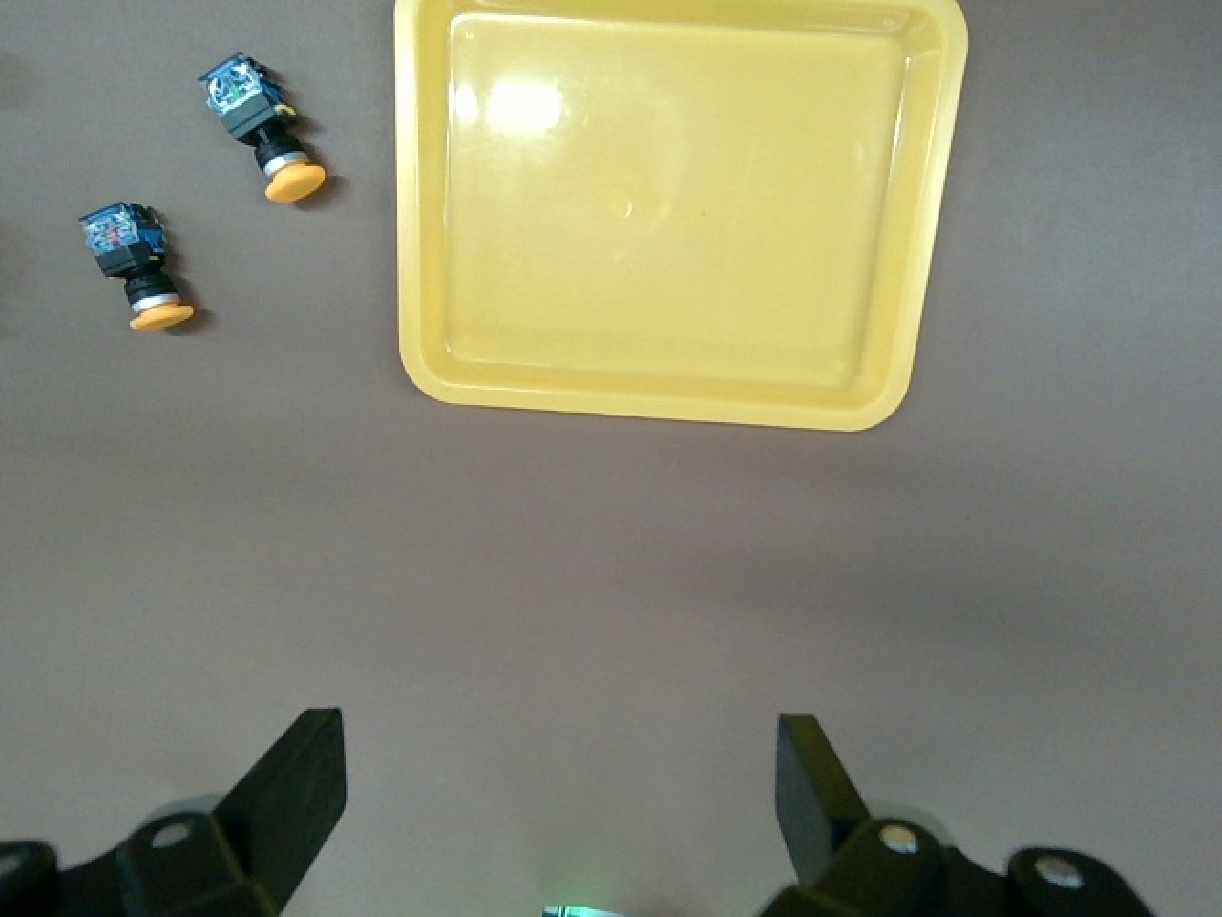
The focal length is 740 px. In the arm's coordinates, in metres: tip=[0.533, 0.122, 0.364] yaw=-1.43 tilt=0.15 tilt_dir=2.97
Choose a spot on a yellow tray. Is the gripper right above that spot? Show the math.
Yellow tray: pixel (669, 201)
Going straight down, the gripper lands at: (617, 419)
Offset right in the picture ~ 0.034 m
Offset up in the picture ~ 0.142 m
Picture right, in the arm's axes = (cos(yaw), sin(yaw)) = (cos(-1.43), sin(-1.43)) = (0.140, -0.990)
Picture up, in the arm's axes = (-sin(yaw), cos(yaw)) = (0.990, 0.140)
Move = offset right * picture right + offset up * picture up = 0.034 * (0.140, -0.990) + 0.142 * (0.990, 0.140) = (0.145, -0.014) m
Target = tip + move = (0.533, 0.122) + (0.145, -0.014) = (0.678, 0.108) m
Length of the move = sqrt(0.145**2 + (-0.014)**2) = 0.146 m
Lined up (within 0.02 m)? 0.146 >= 0.02, so no
